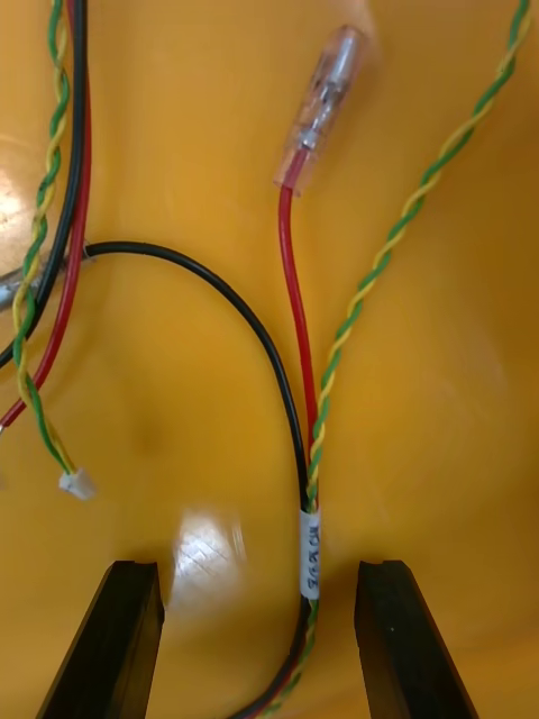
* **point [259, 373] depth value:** 0.086 m
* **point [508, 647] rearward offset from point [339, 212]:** 0.033 m
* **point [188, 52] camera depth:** 0.068 m
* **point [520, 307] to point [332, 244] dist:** 0.038 m
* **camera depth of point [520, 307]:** 0.083 m
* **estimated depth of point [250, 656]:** 0.112 m
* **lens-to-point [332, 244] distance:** 0.078 m
